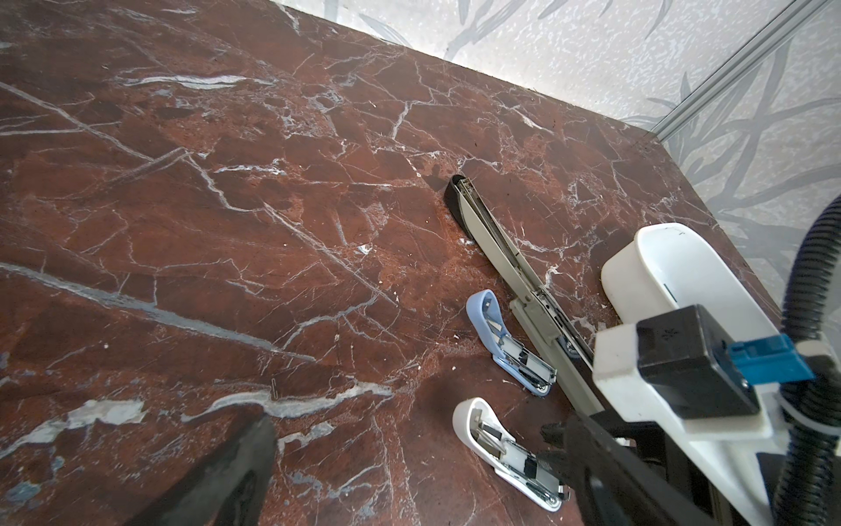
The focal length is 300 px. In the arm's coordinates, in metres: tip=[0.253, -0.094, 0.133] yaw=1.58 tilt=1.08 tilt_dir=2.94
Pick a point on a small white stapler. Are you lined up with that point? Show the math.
Small white stapler: at (482, 433)
Spot straight below the gripper: (346, 452)
Error right in the picture: about 0.088 m
Error up in the picture: about 0.010 m
Picture right, in the arm's axes = (cos(yaw), sin(yaw)) = (cos(1.58), sin(1.58)) = (-0.009, 1.000)
Picture up, in the arm's axes = (-sin(yaw), cos(yaw)) = (-1.000, -0.009)
Move = error right * picture right + error up * picture up = 0.088 * (-0.009, 1.000) + 0.010 * (-1.000, -0.009) = (-0.011, 0.088) m
Target = tip + move = (0.253, -0.094) + (-0.011, 0.088) = (0.242, -0.006) m
Distance to move = sqrt((-0.011)^2 + 0.088^2) = 0.089 m
Lined up (within 0.02 m)? 0.089 >= 0.02, so no
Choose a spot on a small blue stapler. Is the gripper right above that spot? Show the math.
Small blue stapler: at (500, 336)
Spot straight below the gripper: (346, 452)
Error right in the picture: about 0.120 m
Error up in the picture: about 0.080 m
Picture right, in the arm's axes = (cos(yaw), sin(yaw)) = (cos(1.58), sin(1.58)) = (-0.009, 1.000)
Picture up, in the arm's axes = (-sin(yaw), cos(yaw)) = (-1.000, -0.009)
Move = error right * picture right + error up * picture up = 0.120 * (-0.009, 1.000) + 0.080 * (-1.000, -0.009) = (-0.081, 0.119) m
Target = tip + move = (0.253, -0.094) + (-0.081, 0.119) = (0.172, 0.025) m
Distance to move = sqrt((-0.081)^2 + 0.119^2) = 0.144 m
Lined up (within 0.02 m)? 0.144 >= 0.02, so no
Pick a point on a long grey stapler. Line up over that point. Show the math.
Long grey stapler: at (496, 246)
Spot straight below the gripper: (346, 452)
Error right in the picture: about 0.123 m
Error up in the picture: about 0.164 m
Picture right, in the arm's axes = (cos(yaw), sin(yaw)) = (cos(1.58), sin(1.58)) = (-0.009, 1.000)
Picture up, in the arm's axes = (-sin(yaw), cos(yaw)) = (-1.000, -0.009)
Move = error right * picture right + error up * picture up = 0.123 * (-0.009, 1.000) + 0.164 * (-1.000, -0.009) = (-0.165, 0.122) m
Target = tip + move = (0.253, -0.094) + (-0.165, 0.122) = (0.088, 0.028) m
Distance to move = sqrt((-0.165)^2 + 0.122^2) = 0.205 m
Lined up already (within 0.02 m)? 0.205 >= 0.02, so no
